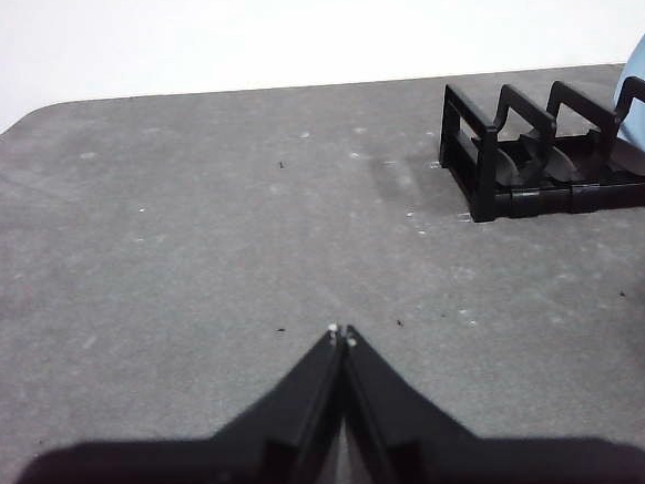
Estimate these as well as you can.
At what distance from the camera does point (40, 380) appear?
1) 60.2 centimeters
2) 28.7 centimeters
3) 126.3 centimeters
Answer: 2
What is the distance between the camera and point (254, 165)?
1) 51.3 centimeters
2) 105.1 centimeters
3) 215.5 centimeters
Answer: 1
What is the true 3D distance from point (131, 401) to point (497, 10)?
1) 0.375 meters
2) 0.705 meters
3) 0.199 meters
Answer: 2
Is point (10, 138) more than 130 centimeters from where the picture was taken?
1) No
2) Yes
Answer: 1
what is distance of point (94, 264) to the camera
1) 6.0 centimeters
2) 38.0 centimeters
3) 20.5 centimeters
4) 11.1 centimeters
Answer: 2
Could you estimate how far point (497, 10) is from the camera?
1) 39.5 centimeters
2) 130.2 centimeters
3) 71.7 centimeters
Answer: 3
